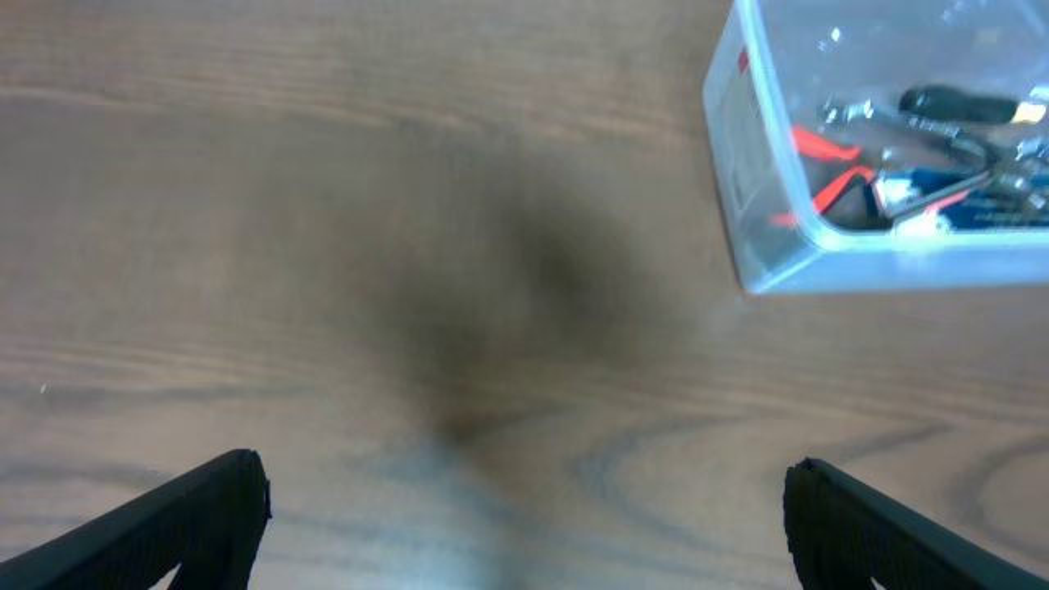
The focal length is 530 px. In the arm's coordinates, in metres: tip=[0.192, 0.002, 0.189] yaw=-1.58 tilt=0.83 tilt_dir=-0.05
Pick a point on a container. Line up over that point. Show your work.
Container: at (810, 51)
Where the gripper would land: (508, 495)
Gap right in the image ~ 0.220 m
Gap up in the image ~ 0.312 m
Image right, in the arm's axes = (cos(yaw), sin(yaw)) = (cos(-1.58), sin(-1.58)) = (-0.009, -1.000)
Image up, in the arm's axes = (-sin(yaw), cos(yaw)) = (1.000, -0.009)
Move = gap right * image right + gap up * image up = 0.220 * (-0.009, -1.000) + 0.312 * (1.000, -0.009) = (0.310, -0.223) m
Goal = tip + move = (0.192, 0.002) + (0.310, -0.223) = (0.502, -0.221) m
Length of the move = sqrt(0.310**2 + (-0.223)**2) = 0.382 m
Lined up before moving (within 0.02 m)? 0.382 >= 0.02, so no
